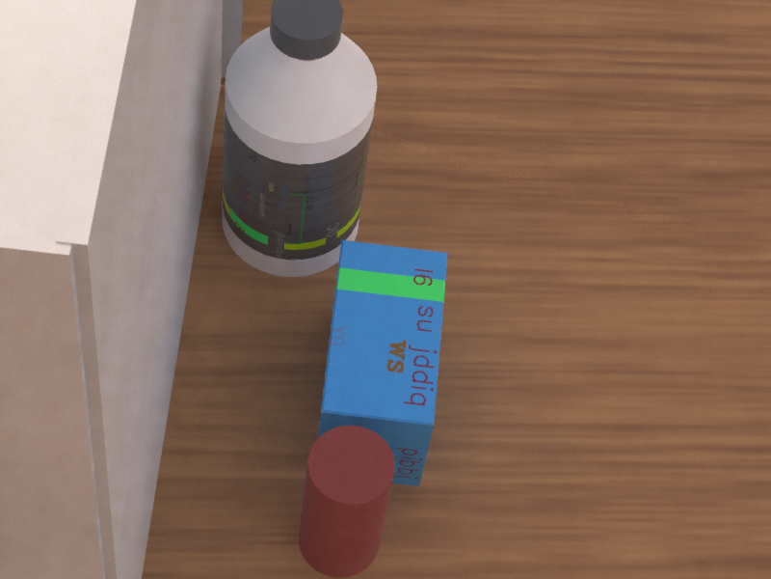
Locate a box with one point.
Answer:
(386, 348)

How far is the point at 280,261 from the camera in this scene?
86.1 cm

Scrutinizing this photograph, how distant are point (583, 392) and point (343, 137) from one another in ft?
0.560

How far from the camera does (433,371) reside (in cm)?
78.3

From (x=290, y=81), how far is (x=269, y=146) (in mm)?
32

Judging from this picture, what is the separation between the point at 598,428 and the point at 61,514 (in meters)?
0.304

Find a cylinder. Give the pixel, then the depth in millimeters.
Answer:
(345, 500), 731 millimeters

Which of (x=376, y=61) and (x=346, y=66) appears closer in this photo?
(x=346, y=66)

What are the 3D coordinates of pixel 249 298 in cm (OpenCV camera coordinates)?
(-6.4, 0.4, 86.4)

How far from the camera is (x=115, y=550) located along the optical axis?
2.150 feet

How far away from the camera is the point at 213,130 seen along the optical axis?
2.995 feet

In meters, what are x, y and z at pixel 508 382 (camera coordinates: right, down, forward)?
(0.057, 0.043, 0.852)

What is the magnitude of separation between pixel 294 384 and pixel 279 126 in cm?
12.8

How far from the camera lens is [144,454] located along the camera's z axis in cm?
72.9

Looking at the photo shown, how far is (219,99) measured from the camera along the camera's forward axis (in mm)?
924

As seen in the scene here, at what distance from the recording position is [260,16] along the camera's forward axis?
0.955m

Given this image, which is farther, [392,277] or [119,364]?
[392,277]

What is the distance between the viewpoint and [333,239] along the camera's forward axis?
857 mm

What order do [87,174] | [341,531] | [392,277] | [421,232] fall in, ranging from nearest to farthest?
[87,174], [341,531], [392,277], [421,232]
